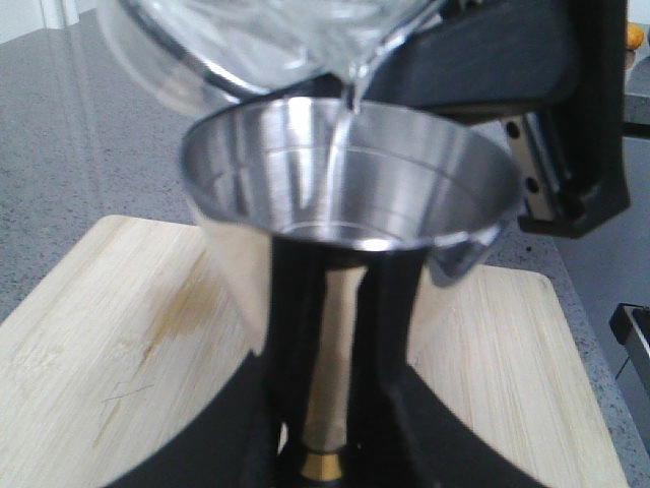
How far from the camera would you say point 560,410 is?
0.221 m

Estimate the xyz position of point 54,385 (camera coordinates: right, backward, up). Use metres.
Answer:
(-0.114, -0.212, -0.068)

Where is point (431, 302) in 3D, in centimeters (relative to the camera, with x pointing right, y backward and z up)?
(1.4, -6.6, -1.0)

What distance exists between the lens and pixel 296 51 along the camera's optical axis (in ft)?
0.308

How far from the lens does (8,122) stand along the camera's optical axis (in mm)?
457

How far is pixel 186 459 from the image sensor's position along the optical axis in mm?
61

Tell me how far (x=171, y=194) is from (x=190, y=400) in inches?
7.95

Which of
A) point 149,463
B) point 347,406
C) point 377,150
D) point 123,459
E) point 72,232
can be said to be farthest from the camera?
point 72,232

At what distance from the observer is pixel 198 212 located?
0.222 ft

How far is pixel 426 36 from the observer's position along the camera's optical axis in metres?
0.092

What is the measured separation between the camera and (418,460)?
6.3 centimetres

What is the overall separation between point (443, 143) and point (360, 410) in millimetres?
52

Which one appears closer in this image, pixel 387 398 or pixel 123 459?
pixel 387 398

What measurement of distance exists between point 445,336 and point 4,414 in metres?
0.195

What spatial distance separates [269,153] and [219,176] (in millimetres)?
13

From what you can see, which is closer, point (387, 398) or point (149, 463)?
point (149, 463)

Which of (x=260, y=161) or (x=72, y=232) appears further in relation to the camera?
(x=72, y=232)

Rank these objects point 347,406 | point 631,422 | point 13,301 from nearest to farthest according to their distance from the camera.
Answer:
point 347,406
point 631,422
point 13,301

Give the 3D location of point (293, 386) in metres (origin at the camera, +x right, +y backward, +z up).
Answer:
(-0.005, -0.078, -0.025)

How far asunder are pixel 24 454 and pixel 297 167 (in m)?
0.165

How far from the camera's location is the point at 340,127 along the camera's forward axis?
0.101 m

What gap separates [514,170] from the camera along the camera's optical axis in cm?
8.4
